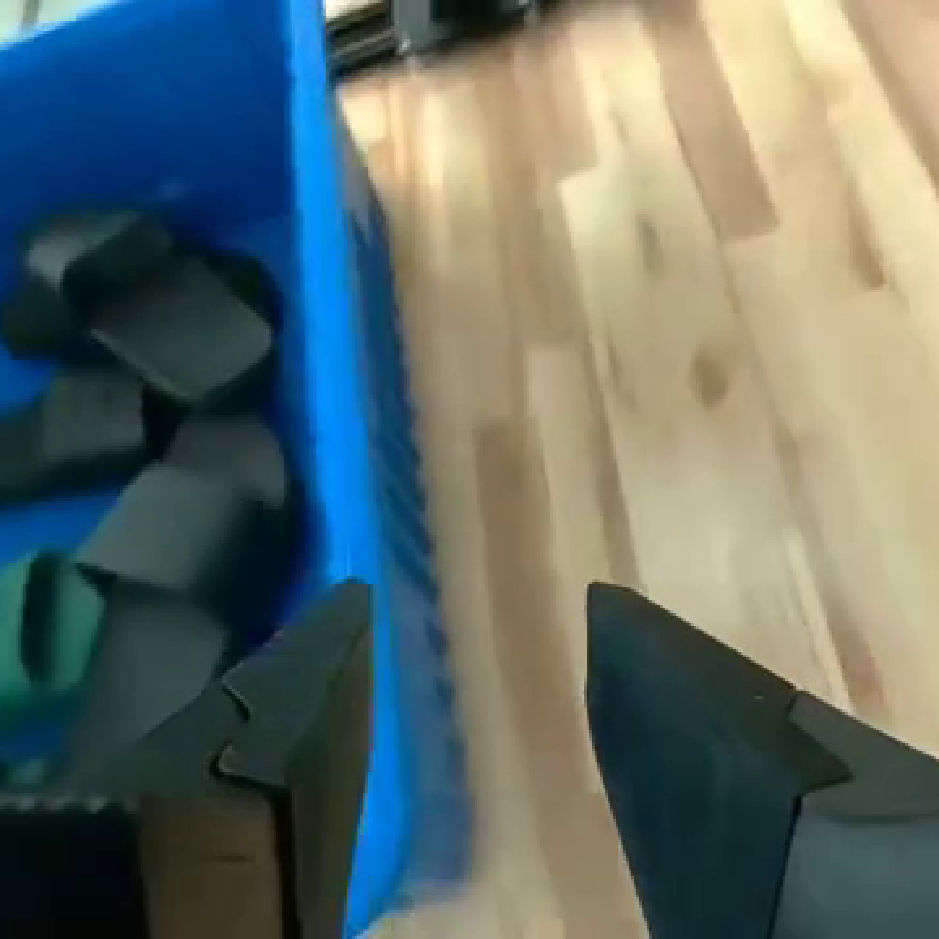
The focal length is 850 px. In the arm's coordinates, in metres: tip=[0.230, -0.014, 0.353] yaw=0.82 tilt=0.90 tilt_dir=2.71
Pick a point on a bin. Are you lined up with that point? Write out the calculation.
Bin: at (345, 392)
Where the gripper would land if lowered vertically: (715, 843)
Offset right in the image ≈ -0.110 m
Offset up in the image ≈ 0.166 m
Image right, in the arm's axes = (cos(yaw), sin(yaw)) = (cos(0.82), sin(0.82)) = (0.682, 0.731)
Image up, in the arm's axes = (-sin(yaw), cos(yaw)) = (-0.731, 0.682)
Move = offset right × image right + offset up × image up = -0.110 × (0.682, 0.731) + 0.166 × (-0.731, 0.682) = (-0.196, 0.033) m
Target = tip + move = (0.230, -0.014) + (-0.196, 0.033) = (0.034, 0.019) m
Length of the move = √((-0.196)² + 0.033²) = 0.199 m
Lined up (within 0.02 m)? 0.199 ≥ 0.02, so no
